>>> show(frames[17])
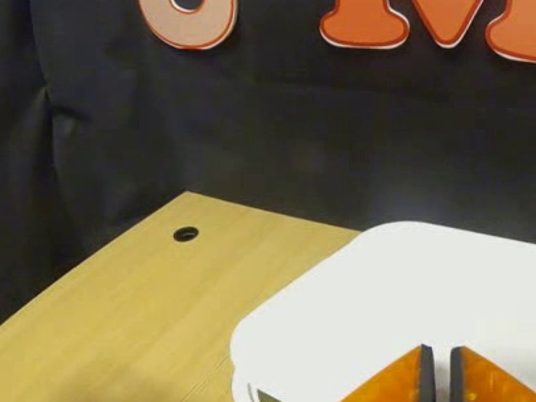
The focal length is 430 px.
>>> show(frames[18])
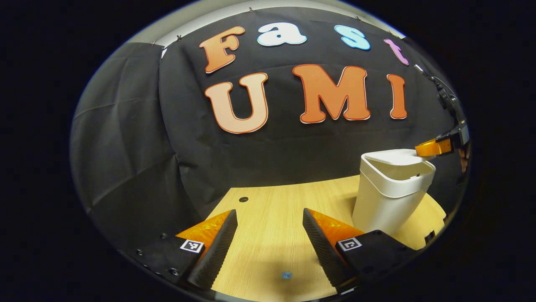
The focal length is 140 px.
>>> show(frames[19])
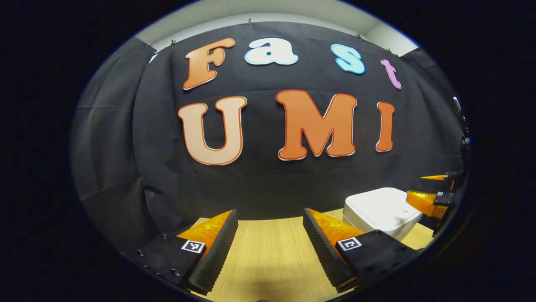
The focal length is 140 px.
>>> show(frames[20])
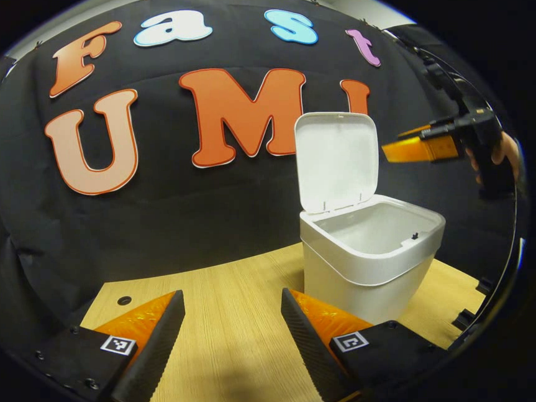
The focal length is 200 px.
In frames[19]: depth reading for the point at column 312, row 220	4.3 inches.
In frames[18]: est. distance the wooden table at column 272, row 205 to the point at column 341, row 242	19.8 inches.
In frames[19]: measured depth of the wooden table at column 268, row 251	15.6 inches.
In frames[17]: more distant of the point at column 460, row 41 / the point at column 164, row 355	The point at column 164, row 355.
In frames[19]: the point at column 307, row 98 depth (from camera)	18.8 inches.
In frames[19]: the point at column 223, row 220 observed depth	4.4 inches.
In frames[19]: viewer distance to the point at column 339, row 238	2.8 inches.
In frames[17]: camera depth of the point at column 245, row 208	34.5 inches.
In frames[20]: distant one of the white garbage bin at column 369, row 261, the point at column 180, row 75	The point at column 180, row 75.
